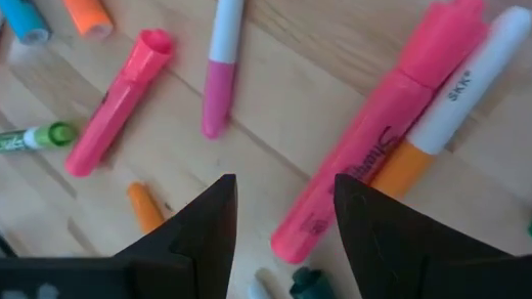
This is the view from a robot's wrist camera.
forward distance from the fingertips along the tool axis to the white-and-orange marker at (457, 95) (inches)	0.4
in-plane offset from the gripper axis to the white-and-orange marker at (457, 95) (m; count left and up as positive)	-0.056, 0.028
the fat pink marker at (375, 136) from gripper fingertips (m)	0.038
